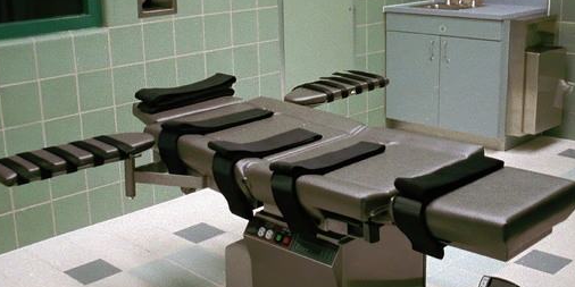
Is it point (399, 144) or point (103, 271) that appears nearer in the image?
point (399, 144)

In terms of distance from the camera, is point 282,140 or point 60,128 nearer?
point 282,140

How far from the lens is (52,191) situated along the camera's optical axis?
3845 mm

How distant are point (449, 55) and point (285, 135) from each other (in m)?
2.65

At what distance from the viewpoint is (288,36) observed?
187 inches

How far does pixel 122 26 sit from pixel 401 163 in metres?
2.10

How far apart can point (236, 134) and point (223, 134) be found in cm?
5

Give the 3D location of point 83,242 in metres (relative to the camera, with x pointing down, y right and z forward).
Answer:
(0.49, -1.01, 3.84)

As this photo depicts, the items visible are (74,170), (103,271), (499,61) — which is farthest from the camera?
(499,61)

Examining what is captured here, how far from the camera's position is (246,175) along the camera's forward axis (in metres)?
2.44

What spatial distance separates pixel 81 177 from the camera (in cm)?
394

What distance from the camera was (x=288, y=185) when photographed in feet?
7.38

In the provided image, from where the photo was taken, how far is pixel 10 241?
3.74 metres

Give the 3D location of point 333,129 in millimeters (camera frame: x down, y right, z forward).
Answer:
(-50, 170, 2834)

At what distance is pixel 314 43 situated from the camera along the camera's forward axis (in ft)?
16.1

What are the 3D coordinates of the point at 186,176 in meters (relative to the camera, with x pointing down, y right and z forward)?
(0.12, -0.36, 2.73)

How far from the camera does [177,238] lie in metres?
3.84

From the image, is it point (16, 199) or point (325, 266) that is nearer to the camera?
point (325, 266)

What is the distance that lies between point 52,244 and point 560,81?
337 cm

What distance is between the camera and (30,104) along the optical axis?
12.2ft

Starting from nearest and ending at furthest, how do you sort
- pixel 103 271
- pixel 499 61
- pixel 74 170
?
pixel 74 170 → pixel 103 271 → pixel 499 61

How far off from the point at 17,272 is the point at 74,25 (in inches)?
48.4

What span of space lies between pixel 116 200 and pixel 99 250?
42 cm
